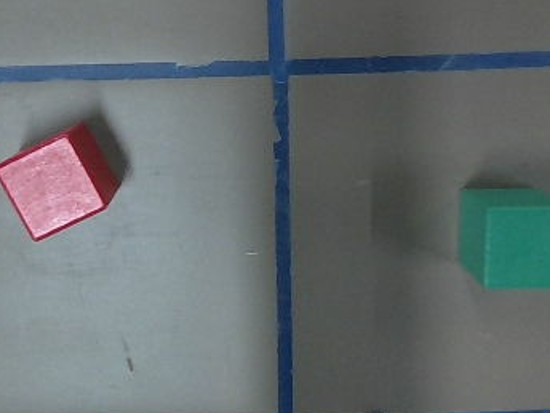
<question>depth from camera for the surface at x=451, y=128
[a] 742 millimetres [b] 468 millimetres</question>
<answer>[b] 468 millimetres</answer>
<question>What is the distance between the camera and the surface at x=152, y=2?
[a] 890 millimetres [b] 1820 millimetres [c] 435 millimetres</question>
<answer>[c] 435 millimetres</answer>
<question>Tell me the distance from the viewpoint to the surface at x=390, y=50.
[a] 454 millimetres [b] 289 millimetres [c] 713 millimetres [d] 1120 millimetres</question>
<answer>[a] 454 millimetres</answer>
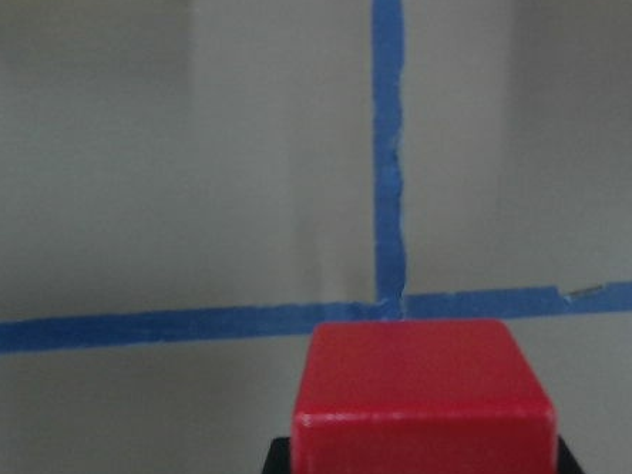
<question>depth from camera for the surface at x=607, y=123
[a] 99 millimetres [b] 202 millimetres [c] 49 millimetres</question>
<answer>[b] 202 millimetres</answer>
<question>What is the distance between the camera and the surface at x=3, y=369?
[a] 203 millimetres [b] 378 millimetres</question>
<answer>[a] 203 millimetres</answer>
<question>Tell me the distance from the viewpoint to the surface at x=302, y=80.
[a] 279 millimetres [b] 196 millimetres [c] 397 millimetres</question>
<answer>[b] 196 millimetres</answer>
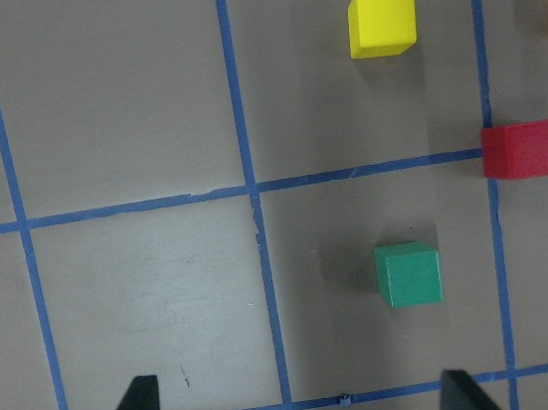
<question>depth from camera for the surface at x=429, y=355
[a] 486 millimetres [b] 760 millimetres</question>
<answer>[a] 486 millimetres</answer>
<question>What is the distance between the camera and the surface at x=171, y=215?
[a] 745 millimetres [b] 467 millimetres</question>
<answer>[b] 467 millimetres</answer>
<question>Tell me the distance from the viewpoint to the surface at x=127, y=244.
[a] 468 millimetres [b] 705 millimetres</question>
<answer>[a] 468 millimetres</answer>
